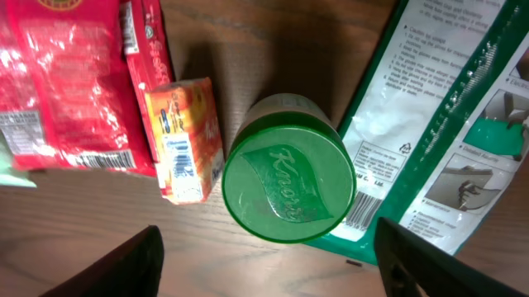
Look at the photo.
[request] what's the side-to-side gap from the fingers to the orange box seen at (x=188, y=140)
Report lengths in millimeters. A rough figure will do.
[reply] Estimate: 44 millimeters to the left.
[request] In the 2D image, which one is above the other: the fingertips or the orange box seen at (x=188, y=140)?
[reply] In the 2D image, the orange box seen at (x=188, y=140) is above the fingertips.
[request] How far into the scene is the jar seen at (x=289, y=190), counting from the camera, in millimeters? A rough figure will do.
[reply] Looks like 115 millimeters.
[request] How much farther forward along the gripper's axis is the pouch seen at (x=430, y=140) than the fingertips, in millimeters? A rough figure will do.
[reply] Estimated 101 millimeters.
